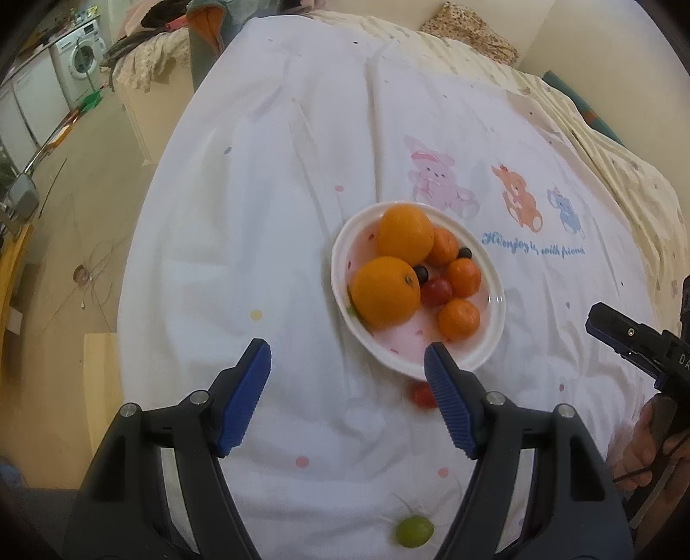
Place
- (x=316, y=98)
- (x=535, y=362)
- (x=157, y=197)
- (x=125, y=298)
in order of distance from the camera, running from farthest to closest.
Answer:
(x=316, y=98), (x=535, y=362), (x=157, y=197), (x=125, y=298)

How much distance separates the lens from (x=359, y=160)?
0.321 m

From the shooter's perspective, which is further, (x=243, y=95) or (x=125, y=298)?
(x=243, y=95)

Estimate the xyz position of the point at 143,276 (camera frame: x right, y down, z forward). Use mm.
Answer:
(-202, 0, 209)

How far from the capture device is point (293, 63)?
0.365 m

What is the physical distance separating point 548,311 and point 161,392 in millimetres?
452

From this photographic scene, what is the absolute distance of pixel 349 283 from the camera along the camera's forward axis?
24.0 cm

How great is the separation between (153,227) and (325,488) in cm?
29.6

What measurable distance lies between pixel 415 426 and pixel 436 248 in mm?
178

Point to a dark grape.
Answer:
[421,272]

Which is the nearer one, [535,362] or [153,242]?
[153,242]

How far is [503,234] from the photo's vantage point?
0.327 metres

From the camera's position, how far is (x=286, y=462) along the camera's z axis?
163 millimetres

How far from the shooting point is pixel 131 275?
0.209 m

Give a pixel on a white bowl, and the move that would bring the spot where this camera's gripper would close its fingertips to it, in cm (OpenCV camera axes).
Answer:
(468, 352), offset (12.1, 4.0, 10.5)

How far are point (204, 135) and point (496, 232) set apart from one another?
399mm

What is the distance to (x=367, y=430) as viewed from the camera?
19.4cm

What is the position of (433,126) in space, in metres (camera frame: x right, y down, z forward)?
(0.157, -0.271, 0.405)

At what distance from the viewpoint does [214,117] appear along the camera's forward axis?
0.847ft
